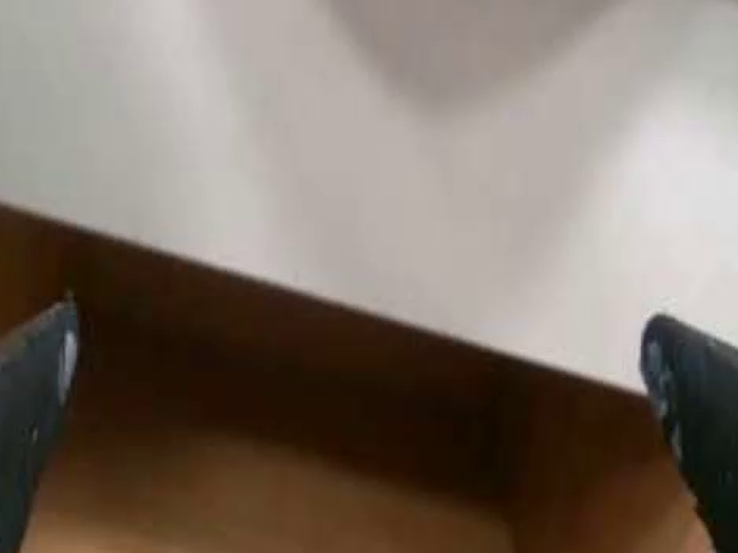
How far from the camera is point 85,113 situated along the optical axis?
0.288 meters

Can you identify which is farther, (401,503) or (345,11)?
(401,503)

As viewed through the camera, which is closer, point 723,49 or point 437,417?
point 723,49

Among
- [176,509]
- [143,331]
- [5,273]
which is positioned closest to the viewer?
[5,273]

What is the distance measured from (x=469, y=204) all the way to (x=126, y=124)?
0.136 metres

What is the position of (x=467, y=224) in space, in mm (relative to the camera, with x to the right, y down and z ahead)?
(39, -15, 313)

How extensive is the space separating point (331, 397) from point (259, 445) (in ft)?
0.299

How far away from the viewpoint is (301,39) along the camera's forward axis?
282 mm

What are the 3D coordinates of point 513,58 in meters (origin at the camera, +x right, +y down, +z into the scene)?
(0.052, -0.060, 0.290)

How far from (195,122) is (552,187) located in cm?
14.0

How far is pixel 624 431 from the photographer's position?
46.6 cm

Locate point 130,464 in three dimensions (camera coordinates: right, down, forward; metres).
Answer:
(-0.171, 0.101, 0.534)

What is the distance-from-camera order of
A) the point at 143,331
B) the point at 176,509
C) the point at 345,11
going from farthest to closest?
the point at 143,331, the point at 176,509, the point at 345,11

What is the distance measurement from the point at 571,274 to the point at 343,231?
0.095 meters

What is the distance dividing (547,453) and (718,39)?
31.6cm

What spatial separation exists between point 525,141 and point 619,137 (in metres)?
0.036

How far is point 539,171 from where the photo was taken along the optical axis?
30.7cm

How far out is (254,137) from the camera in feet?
0.964

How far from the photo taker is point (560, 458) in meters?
0.543

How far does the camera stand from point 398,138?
298mm

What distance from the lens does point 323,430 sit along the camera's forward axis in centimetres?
62.7

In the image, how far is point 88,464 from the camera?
0.522 meters

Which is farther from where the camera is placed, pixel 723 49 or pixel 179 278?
pixel 179 278
